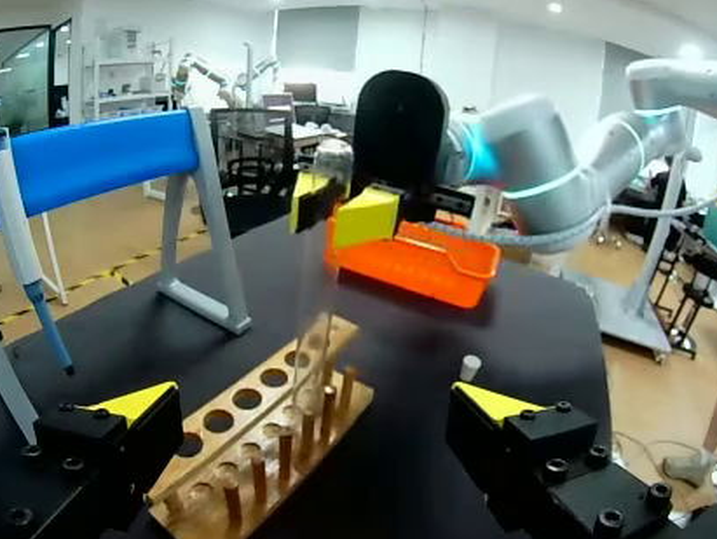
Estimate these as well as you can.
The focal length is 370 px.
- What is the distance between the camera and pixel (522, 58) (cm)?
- 409.8cm.
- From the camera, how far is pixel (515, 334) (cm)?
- 52.5cm.
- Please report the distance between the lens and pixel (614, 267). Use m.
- 2.927m.
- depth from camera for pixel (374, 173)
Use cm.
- 28.2cm.
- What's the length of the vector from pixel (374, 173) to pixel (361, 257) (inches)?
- 13.2in.
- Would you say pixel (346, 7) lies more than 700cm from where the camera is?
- Nope.
